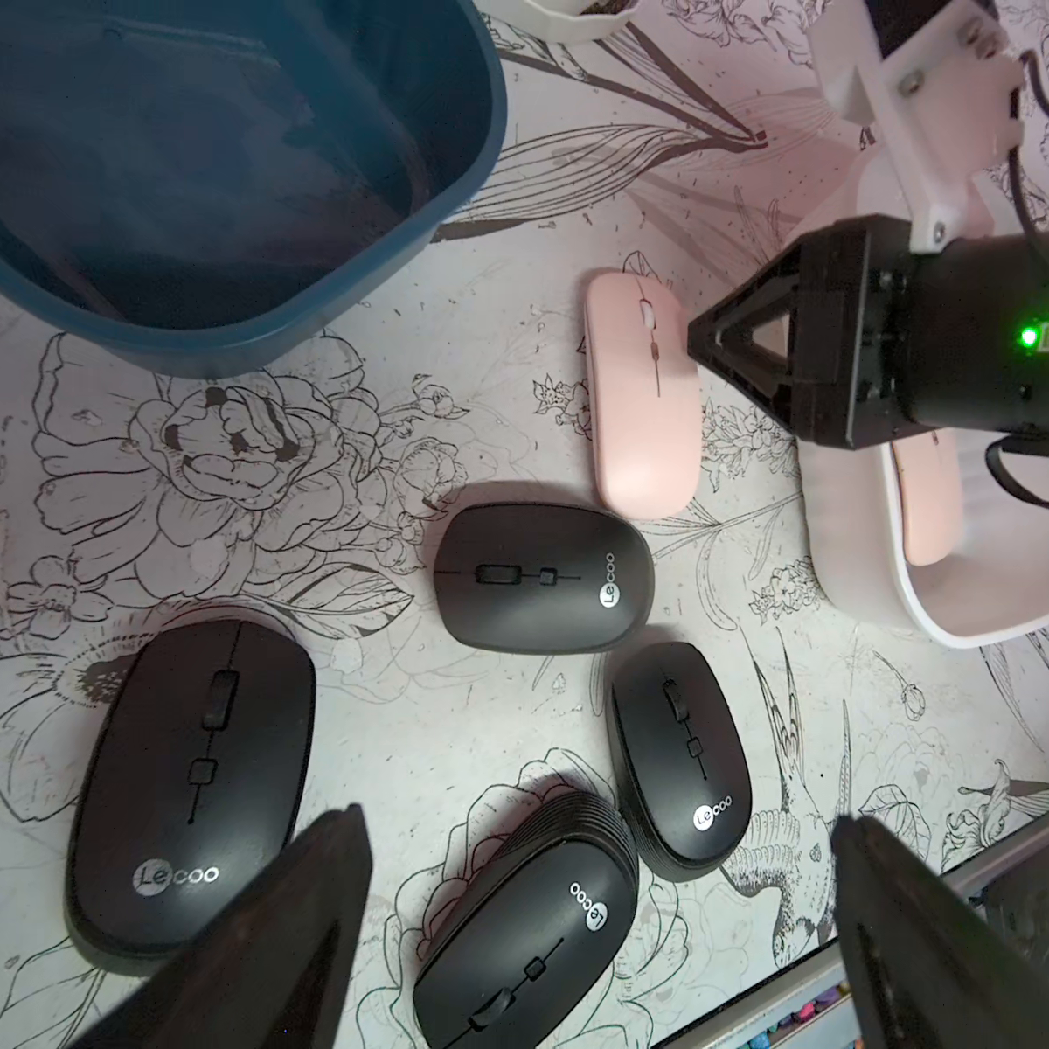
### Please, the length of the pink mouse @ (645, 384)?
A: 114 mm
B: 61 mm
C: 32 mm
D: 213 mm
A: 114 mm

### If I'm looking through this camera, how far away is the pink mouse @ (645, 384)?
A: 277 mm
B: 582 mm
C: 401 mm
A: 277 mm

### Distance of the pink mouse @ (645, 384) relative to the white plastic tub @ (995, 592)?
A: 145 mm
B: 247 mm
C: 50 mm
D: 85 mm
B: 247 mm

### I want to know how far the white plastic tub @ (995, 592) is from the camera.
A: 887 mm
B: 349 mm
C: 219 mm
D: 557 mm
B: 349 mm

